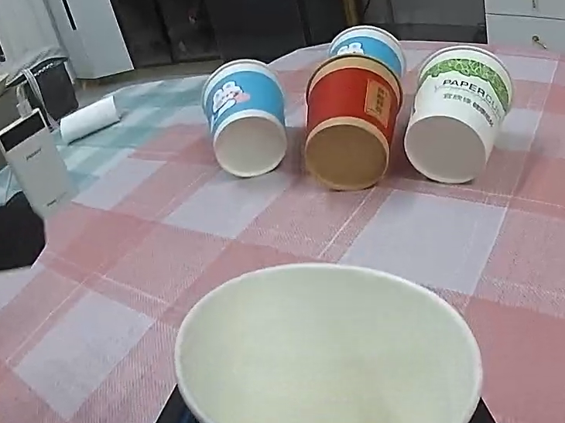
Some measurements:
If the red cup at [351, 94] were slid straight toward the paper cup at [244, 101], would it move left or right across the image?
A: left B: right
A: left
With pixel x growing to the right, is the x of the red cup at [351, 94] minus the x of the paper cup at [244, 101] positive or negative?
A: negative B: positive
B: positive
